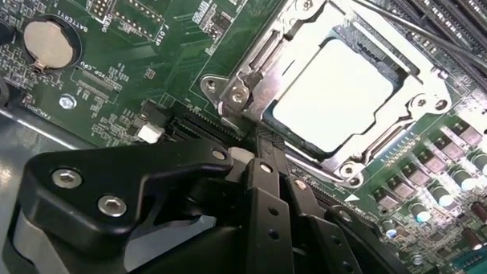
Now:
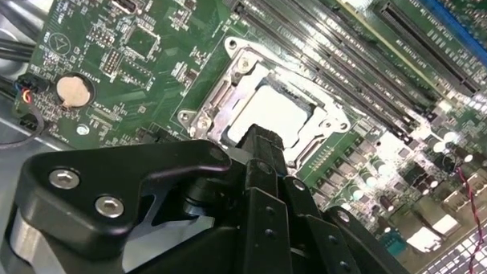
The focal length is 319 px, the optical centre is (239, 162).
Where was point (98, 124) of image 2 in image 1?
[88, 94]
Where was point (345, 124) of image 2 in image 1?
[443, 102]
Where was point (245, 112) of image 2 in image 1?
[301, 80]
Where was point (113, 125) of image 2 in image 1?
[110, 96]
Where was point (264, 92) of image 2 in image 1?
[332, 51]
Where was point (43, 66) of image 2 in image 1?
[3, 5]
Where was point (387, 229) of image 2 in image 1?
[479, 245]
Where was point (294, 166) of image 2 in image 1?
[361, 160]
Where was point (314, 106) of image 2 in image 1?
[404, 74]
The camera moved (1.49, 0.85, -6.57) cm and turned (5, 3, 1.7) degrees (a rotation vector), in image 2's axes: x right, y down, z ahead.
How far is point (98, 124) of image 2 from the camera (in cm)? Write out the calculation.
Match in image 1: (88, 94)
Lens distortion: small
With the camera's turn undone = (88, 94) rotated by (-5, -3, -1.7) degrees = (68, 126)
Parallax in x = 68 - 98 = -30 px
Pixels from centre = 68 - 239 = -171 px
Depth = (focal length * move right - pixels from centre * move ahead) / parallax = (319 * 1.49 - (-171) * (-6.57)) / (-30) = (475.31 - 1123.47) / (-30) = -648.16 / (-30) = 21.6 cm
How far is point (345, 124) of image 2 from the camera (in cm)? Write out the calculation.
Match in image 1: (443, 102)
Lens distortion: small
With the camera's turn undone = (443, 102) rotated by (-5, -3, -1.7) degrees = (416, 126)
Parallax in x = 416 - 345 = 71 px
Pixels from centre = 416 - 239 = 177 px
Depth = (focal length * move right - pixels from centre * move ahead) / parallax = (319 * 1.49 - 177 * (-6.57)) / 71 = (475.31 - (-1162.89)) / 71 = 1638.2 / 71 = 23.1 cm
